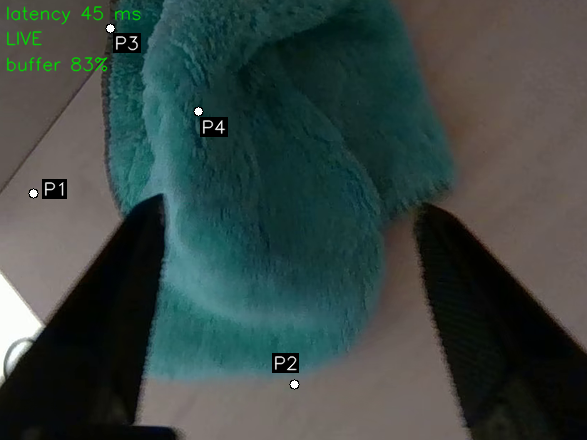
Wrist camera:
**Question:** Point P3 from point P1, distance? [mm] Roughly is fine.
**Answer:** Around 91 mm, point to point.

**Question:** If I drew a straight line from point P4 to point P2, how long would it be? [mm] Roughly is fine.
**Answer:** Best guess: 125 mm.

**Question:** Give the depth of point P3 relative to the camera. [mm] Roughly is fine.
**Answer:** Maybe 193 mm.

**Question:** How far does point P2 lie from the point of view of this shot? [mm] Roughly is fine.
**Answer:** 200 mm, roughly.

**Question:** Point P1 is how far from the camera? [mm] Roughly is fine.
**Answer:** Close to 221 mm.

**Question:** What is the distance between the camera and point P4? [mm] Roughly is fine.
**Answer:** It's 135 mm away.

